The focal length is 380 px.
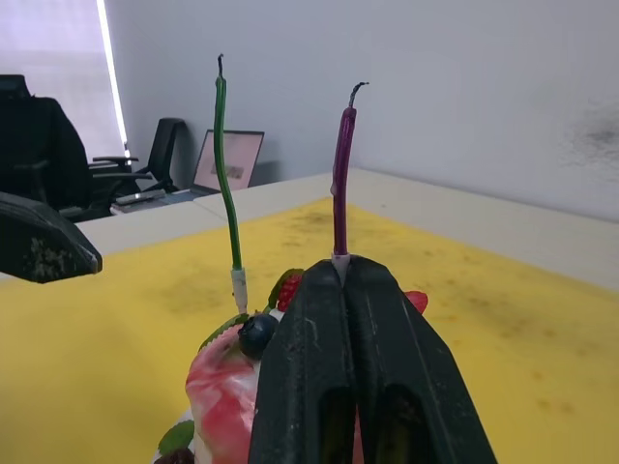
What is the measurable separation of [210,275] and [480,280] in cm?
24.3

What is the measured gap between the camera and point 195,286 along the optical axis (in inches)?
12.86

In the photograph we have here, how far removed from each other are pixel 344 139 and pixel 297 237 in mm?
343

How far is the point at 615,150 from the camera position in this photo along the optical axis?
512 millimetres

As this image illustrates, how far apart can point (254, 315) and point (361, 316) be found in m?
0.07

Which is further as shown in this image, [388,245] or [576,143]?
[576,143]

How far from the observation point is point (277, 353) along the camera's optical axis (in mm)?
66

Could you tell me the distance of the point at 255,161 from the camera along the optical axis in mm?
1179

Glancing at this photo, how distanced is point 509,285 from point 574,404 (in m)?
0.14

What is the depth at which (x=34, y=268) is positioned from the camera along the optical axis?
13.2cm

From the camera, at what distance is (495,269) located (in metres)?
0.35

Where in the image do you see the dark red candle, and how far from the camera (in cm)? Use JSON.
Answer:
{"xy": [340, 178], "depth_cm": 9.8}

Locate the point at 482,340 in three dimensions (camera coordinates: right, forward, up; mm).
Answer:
(117, 253, -75)

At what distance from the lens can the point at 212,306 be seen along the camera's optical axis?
0.30 m

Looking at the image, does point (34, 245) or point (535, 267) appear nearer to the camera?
point (34, 245)

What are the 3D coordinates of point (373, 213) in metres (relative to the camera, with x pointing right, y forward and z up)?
(0.095, 0.563, 0.025)

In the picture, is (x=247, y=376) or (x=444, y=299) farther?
(x=444, y=299)

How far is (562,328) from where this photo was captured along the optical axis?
0.872 feet
